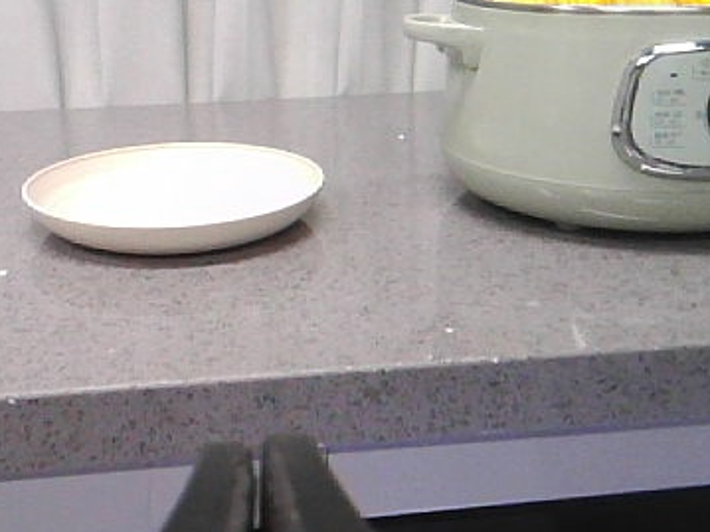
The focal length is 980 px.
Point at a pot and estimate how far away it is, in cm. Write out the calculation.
Position in the image: (598, 117)
Endpoints: (645, 6), (651, 229)
Span in the image = sqrt((651 - 645)**2 + (229 - 6)**2) = 223 px
True span ~ 12.5 cm
Depth = focal length * true span / span in the image = 980 * 12.5 / 223 = 54.9 cm
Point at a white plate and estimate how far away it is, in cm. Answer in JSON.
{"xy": [167, 196], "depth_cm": 68.6}
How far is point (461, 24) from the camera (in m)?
0.612
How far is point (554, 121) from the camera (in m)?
0.565
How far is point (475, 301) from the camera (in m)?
0.513
